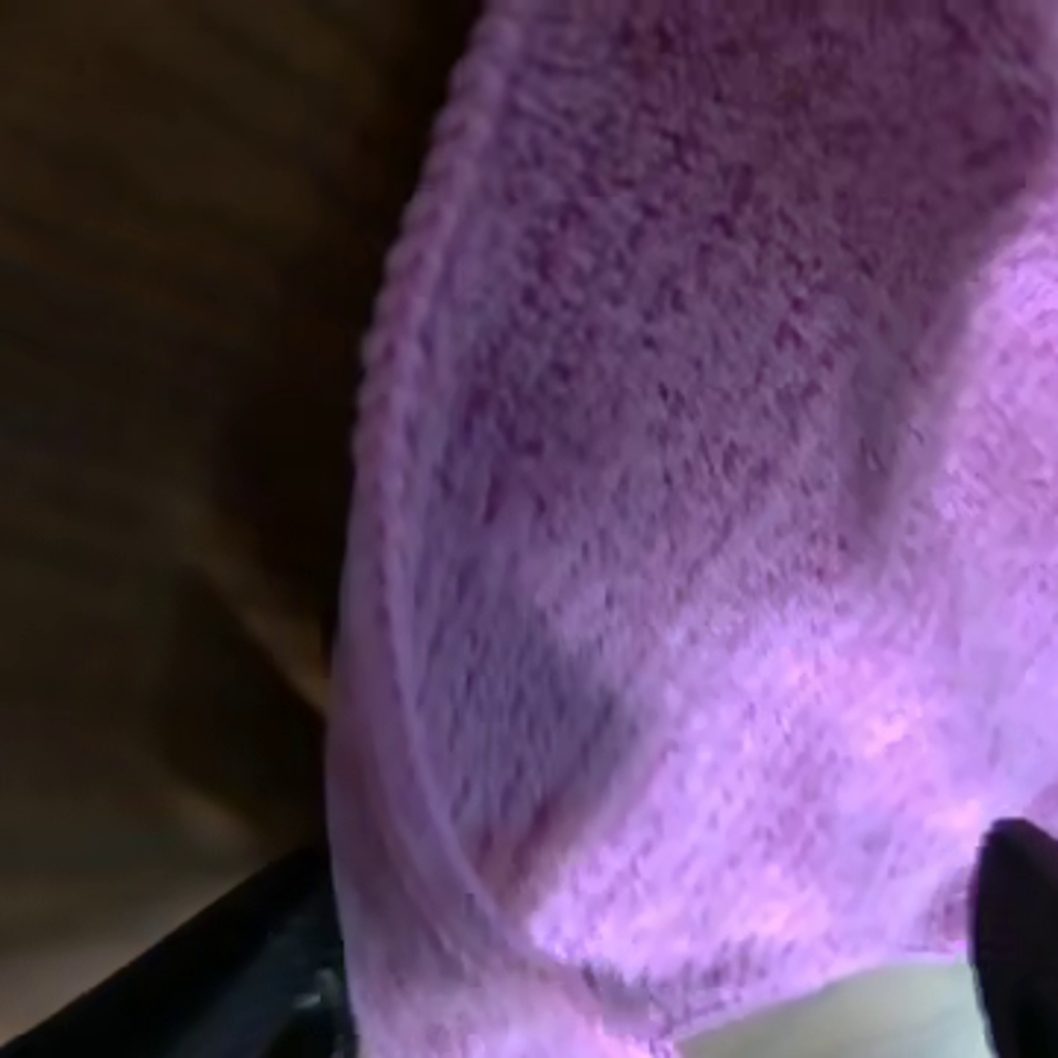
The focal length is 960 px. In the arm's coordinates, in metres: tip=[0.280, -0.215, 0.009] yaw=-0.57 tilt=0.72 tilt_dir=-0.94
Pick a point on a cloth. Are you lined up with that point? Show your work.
Cloth: pixel (927, 310)
Where the gripper would land, going straight down: (546, 754)
Error right in the image ≈ 0.053 m
Error up in the image ≈ 0.038 m
Image right, in the arm's axes = (cos(yaw), sin(yaw)) = (cos(-0.57), sin(-0.57)) = (0.842, -0.540)
Image up, in the arm's axes = (-sin(yaw), cos(yaw)) = (0.540, 0.842)
Move = error right * image right + error up * image up = 0.053 * (0.842, -0.540) + 0.038 * (0.540, 0.842) = (0.065, 0.003) m
New position = tip + move = (0.280, -0.215) + (0.065, 0.003) = (0.345, -0.212) m
Distance to move = sqrt(0.065^2 + 0.003^2) = 0.065 m
Lined up (within 0.02 m)? 0.065 >= 0.02, so no
